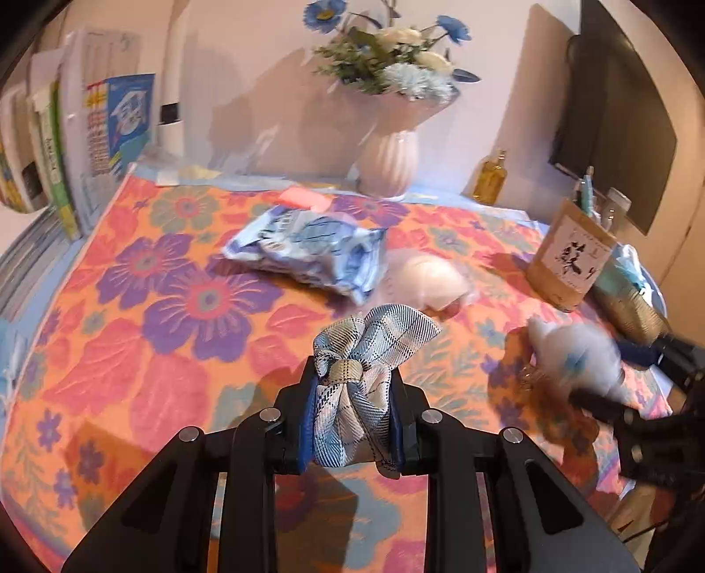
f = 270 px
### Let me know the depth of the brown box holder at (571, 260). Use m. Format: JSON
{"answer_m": 0.236}

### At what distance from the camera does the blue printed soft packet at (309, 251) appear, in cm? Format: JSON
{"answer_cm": 20.0}

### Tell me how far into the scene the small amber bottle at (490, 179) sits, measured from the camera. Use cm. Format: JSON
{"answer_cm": 49.1}

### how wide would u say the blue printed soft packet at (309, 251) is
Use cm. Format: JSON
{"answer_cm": 5.9}

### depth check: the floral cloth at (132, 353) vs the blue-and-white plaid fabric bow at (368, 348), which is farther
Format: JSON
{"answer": "floral cloth"}

